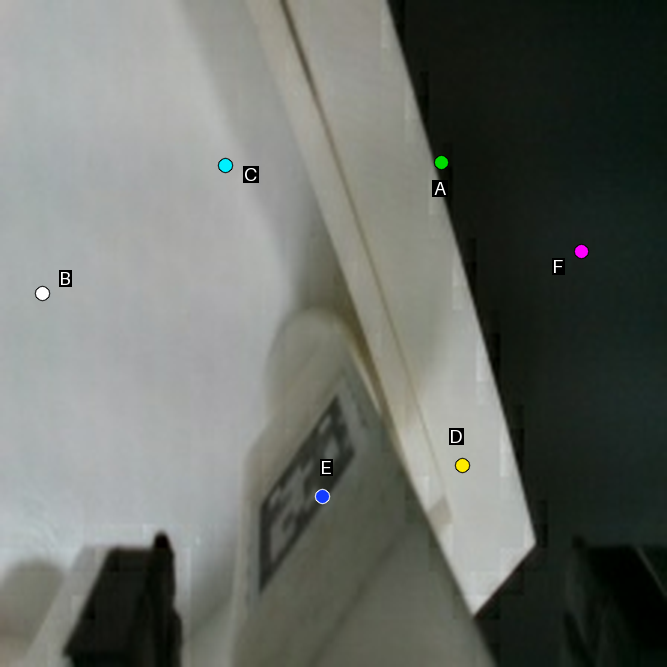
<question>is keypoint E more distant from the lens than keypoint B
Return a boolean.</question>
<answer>False</answer>
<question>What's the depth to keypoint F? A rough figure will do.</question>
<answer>Close to 16 centimetres.</answer>
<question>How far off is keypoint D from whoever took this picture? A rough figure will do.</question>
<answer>13 centimetres or so.</answer>
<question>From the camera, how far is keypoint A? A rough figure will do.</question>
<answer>The depth is 15 centimetres.</answer>
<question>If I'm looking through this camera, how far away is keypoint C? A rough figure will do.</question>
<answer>That's 14 centimetres.</answer>
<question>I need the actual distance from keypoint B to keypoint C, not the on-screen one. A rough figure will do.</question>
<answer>I get 5 centimetres.</answer>
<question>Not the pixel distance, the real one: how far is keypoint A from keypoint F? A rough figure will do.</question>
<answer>Somewhere around 5 centimetres.</answer>
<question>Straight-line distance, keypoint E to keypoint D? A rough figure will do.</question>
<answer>Approximately 6 centimetres.</answer>
